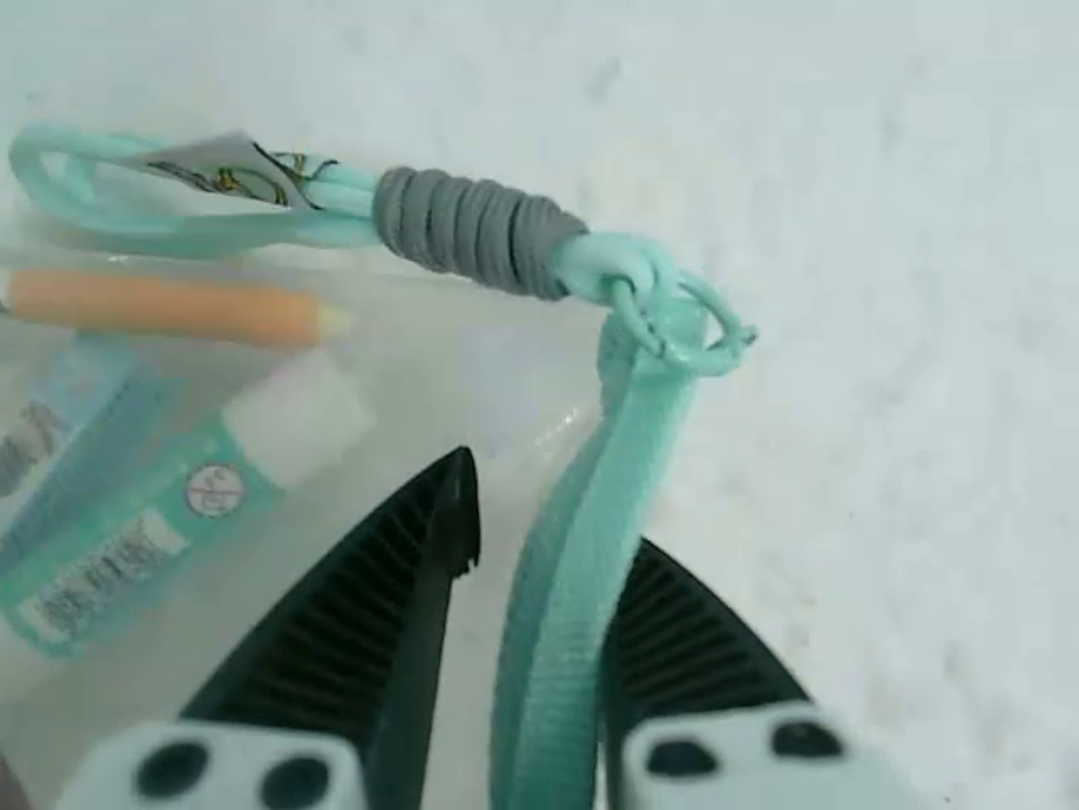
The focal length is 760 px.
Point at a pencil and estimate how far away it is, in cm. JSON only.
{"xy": [161, 301], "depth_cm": 15.6}
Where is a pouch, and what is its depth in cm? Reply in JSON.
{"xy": [567, 589], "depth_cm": 10.5}
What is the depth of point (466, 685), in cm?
15.8
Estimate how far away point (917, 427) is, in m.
0.16
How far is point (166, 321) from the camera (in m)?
0.16
